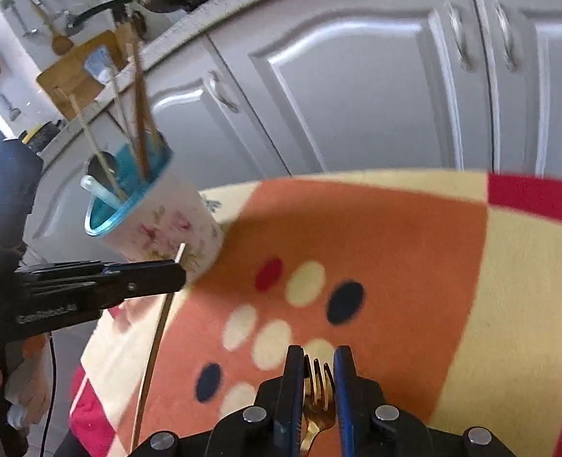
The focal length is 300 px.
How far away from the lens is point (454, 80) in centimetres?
36.7

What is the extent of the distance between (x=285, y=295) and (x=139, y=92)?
20.1cm

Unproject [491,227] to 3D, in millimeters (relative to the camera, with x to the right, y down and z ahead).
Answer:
(158, -7, 187)

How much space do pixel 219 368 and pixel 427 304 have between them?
0.545 feet

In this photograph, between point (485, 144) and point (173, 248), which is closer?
point (173, 248)

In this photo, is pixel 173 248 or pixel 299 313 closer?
pixel 299 313

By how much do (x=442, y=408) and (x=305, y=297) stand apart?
0.427 feet

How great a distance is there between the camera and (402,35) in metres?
0.352

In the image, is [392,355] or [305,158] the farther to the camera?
[305,158]

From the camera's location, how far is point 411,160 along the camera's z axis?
0.523 m

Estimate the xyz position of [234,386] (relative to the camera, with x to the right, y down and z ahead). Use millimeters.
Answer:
(-37, 117, 201)

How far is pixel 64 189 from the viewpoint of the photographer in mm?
641

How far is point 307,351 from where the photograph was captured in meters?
0.195

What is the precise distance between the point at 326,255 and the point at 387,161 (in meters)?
0.383

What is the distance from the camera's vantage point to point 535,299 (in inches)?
5.36

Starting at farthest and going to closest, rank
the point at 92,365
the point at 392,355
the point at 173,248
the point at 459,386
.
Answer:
1. the point at 92,365
2. the point at 173,248
3. the point at 392,355
4. the point at 459,386

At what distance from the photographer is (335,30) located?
391mm

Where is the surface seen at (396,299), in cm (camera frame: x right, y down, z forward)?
(7.8, 4.7, 18.9)

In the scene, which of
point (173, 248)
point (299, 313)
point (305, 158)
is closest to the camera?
point (299, 313)

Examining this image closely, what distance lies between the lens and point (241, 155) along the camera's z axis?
705mm

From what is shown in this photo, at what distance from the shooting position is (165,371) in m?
0.244

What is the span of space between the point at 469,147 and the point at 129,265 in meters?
0.528
